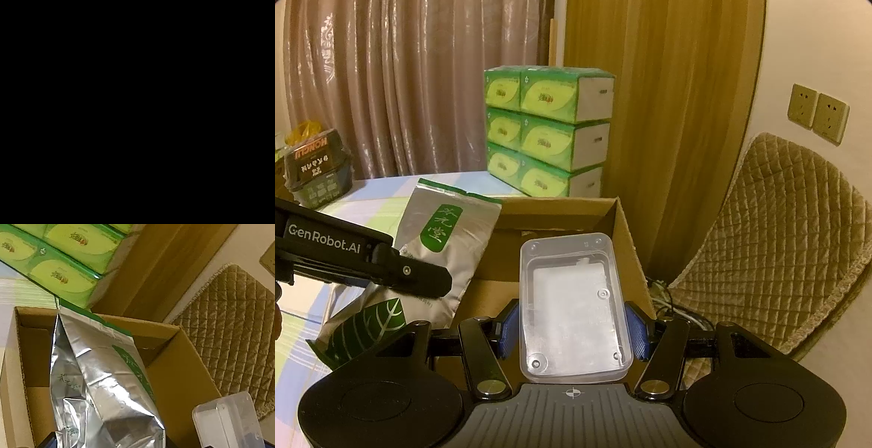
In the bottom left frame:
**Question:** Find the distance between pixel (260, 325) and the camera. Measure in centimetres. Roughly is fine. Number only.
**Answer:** 64

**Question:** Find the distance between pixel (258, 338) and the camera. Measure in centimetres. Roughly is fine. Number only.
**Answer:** 64

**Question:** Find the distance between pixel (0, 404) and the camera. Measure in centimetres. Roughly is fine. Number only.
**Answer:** 27

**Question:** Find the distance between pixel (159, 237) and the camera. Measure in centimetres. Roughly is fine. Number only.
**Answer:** 67

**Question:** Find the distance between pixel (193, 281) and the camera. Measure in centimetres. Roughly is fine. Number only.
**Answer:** 88

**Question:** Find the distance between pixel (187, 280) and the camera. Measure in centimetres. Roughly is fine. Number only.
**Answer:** 87

